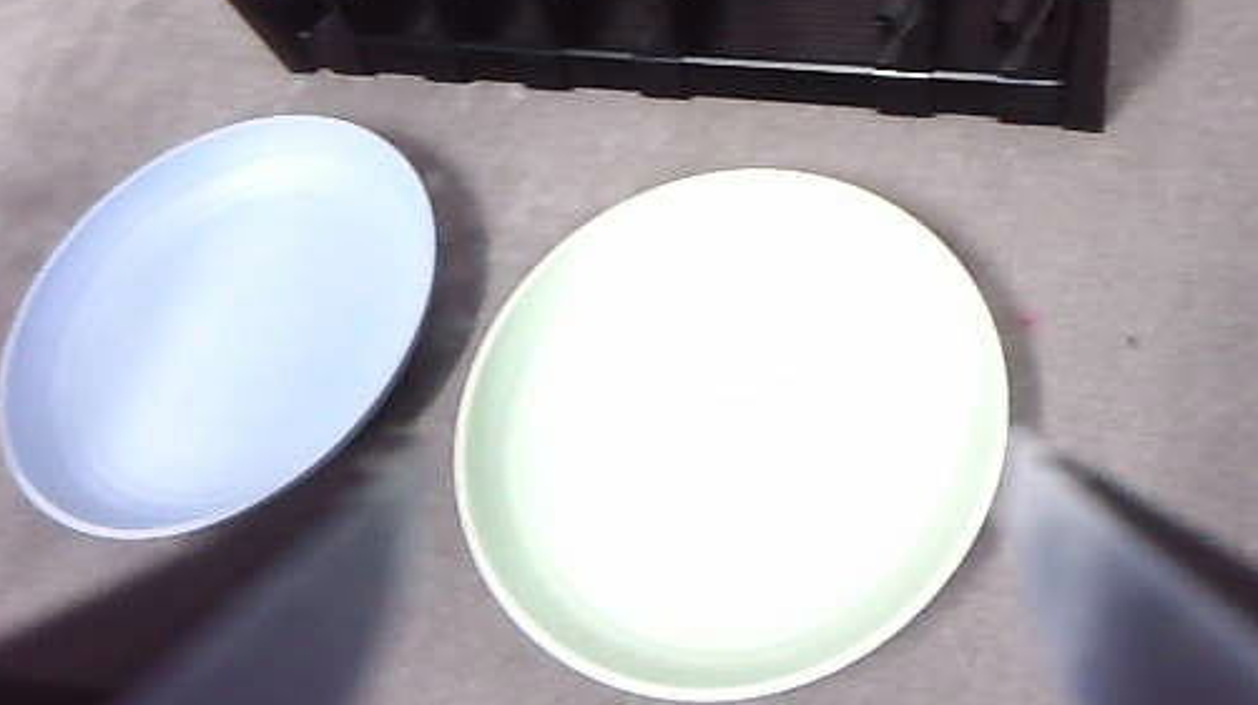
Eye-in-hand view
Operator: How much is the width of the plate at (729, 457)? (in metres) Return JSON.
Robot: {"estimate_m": 0.202}
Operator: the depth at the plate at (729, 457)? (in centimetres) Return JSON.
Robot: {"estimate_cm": 41.5}
